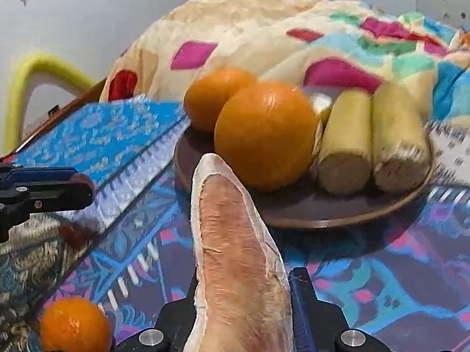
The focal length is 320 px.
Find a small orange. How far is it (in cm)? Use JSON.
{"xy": [209, 93], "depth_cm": 23.2}
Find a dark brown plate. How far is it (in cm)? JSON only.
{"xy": [302, 205], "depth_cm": 19.6}
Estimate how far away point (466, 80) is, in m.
0.42
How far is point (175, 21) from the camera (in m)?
0.70
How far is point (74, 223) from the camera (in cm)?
22.1
